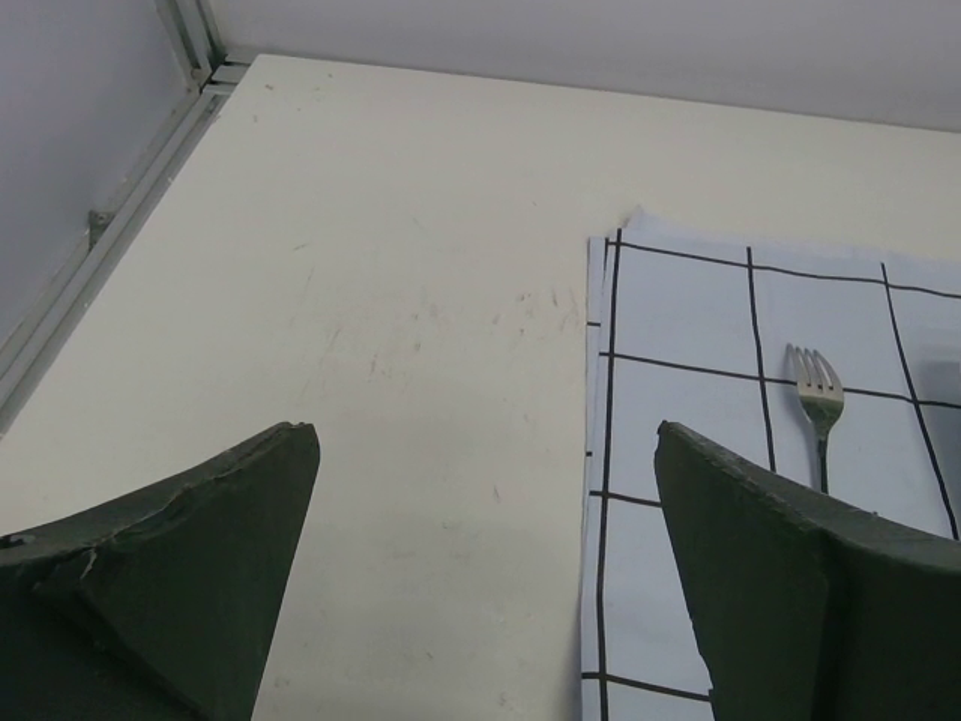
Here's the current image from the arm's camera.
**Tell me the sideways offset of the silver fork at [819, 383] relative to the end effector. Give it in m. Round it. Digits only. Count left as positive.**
-0.18

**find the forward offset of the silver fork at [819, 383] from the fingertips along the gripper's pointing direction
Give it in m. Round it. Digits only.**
0.11

